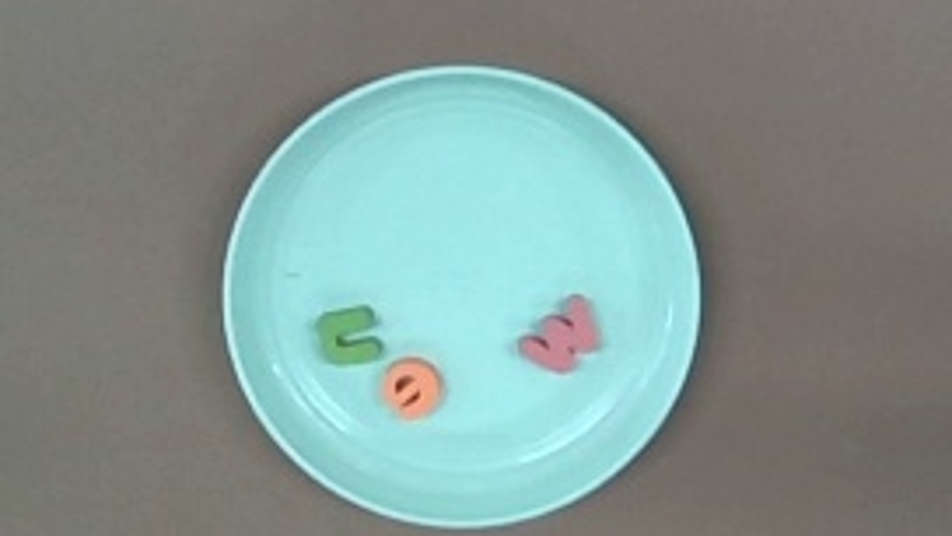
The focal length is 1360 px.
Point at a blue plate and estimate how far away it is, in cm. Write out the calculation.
Pixel: (456, 197)
Endpoints: (225, 297), (698, 297)
Span in pixels = 698 - 225 = 473 px
True span ≈ 19.9 cm
Distance = focal length × true span / span in pixels = 1360 × 19.9 / 473 = 57.2 cm
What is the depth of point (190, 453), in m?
0.60
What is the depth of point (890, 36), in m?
0.58
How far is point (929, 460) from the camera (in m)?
0.61
